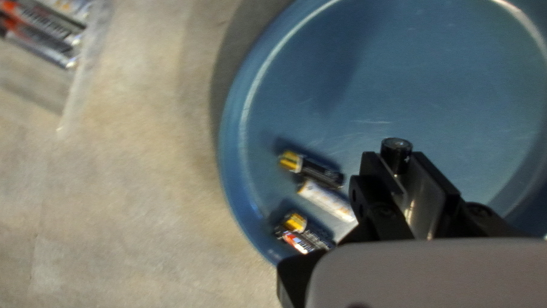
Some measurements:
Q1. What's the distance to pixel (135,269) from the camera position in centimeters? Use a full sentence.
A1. The camera sees pixel (135,269) at a depth of 28.0 cm.

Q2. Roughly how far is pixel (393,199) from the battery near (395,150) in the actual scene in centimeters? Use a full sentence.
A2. The 3D distance between pixel (393,199) and the battery near (395,150) comes to 3.2 cm.

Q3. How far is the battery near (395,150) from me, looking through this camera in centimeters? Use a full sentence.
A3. Looking through the camera, the battery near (395,150) is about 14.5 cm away.

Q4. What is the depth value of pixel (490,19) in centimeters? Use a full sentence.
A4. Pixel (490,19) lies at roughly 19.5 cm from the camera.

